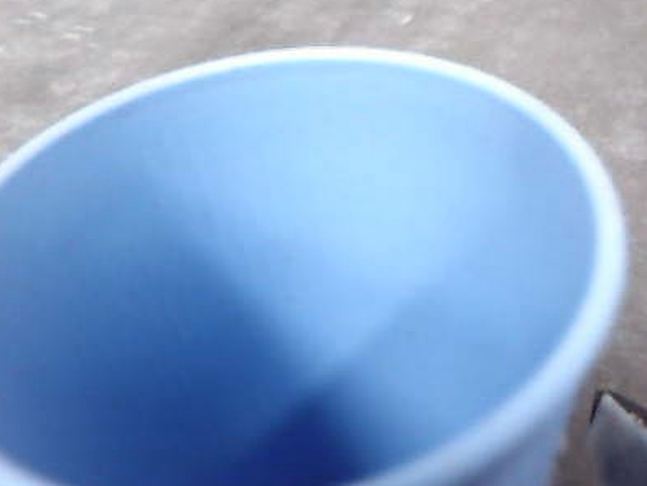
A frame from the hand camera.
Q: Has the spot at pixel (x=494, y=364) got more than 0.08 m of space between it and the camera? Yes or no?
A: yes
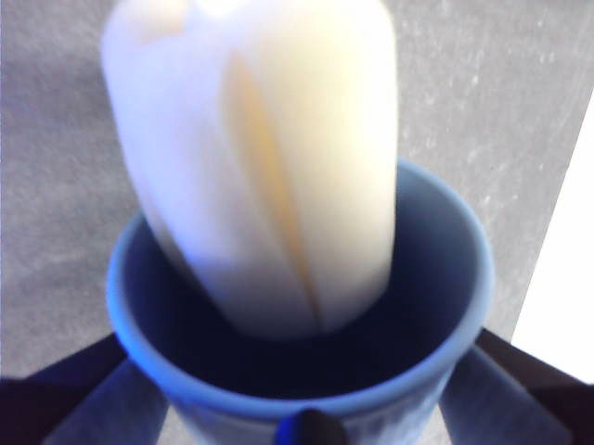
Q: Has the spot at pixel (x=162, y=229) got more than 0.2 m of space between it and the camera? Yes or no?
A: no
